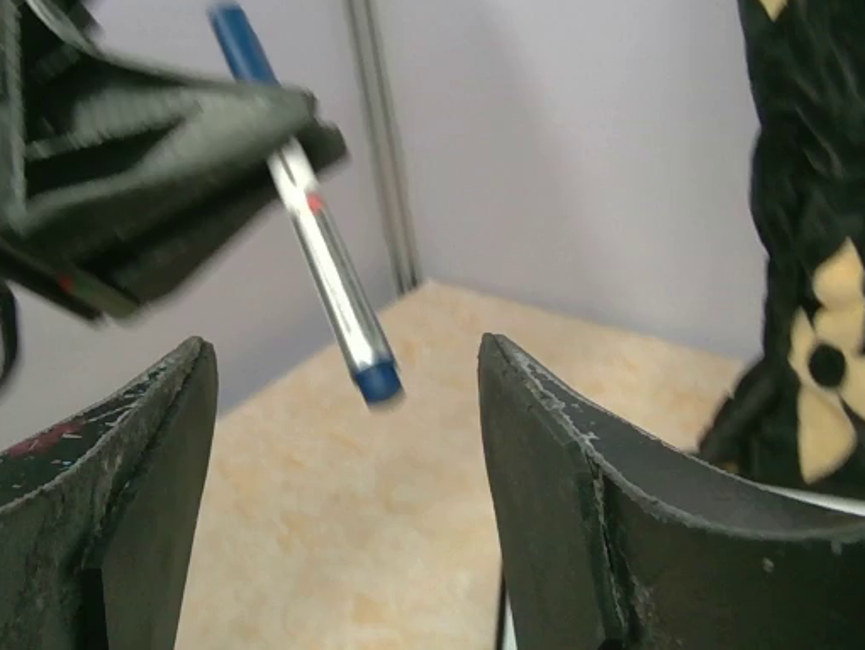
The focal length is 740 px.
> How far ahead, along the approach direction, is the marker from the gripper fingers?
2.5 centimetres.
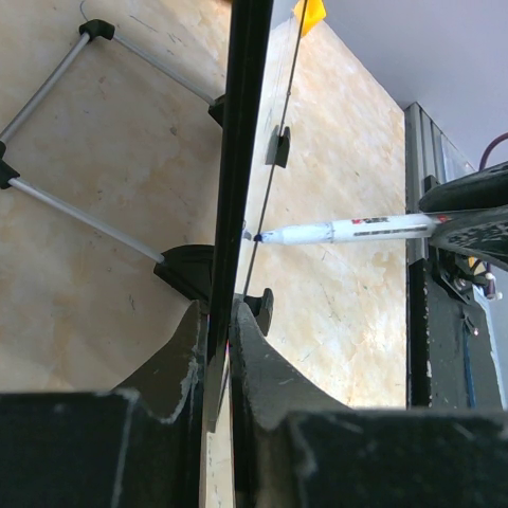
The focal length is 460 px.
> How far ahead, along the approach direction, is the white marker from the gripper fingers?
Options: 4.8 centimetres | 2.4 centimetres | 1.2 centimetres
4.8 centimetres
